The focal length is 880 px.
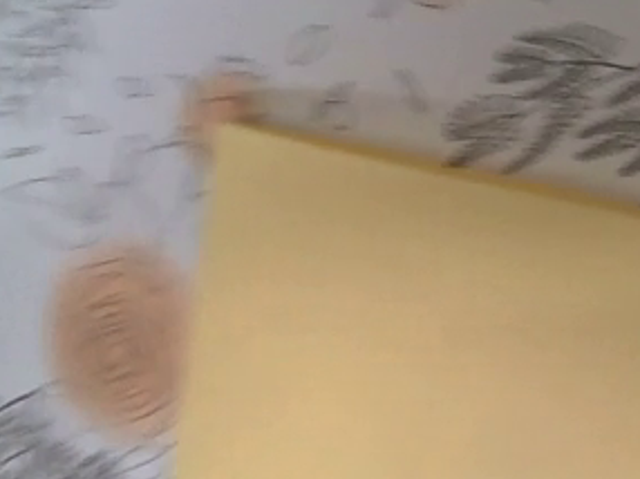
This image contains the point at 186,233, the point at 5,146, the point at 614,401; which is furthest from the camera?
the point at 5,146

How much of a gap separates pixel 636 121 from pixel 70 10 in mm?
116

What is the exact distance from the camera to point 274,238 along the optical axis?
0.161 m

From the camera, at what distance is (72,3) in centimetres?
18.5

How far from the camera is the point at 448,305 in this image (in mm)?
147

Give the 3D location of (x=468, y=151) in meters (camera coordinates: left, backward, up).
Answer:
(-0.025, -0.148, 0.015)

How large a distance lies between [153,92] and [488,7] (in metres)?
0.070

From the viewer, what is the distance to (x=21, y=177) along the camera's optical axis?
196 millimetres

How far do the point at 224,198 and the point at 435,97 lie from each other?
4.3cm

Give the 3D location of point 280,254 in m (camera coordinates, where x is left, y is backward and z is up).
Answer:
(0.007, -0.160, -0.003)

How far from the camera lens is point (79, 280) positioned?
0.627ft

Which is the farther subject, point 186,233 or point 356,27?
point 186,233

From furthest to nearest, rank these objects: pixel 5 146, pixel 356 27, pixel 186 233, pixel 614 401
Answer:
1. pixel 5 146
2. pixel 186 233
3. pixel 356 27
4. pixel 614 401

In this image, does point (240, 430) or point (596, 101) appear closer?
point (596, 101)

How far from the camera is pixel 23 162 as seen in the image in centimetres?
19.5

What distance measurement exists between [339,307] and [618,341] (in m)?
0.049

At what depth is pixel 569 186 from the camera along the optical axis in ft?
0.462

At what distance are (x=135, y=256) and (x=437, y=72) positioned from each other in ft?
0.244

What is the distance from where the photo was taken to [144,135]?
180mm

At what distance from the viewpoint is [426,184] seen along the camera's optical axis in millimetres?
149

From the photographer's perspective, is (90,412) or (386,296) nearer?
(386,296)

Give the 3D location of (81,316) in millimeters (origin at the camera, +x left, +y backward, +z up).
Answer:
(51, -192, -17)

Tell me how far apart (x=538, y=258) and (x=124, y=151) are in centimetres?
8.8
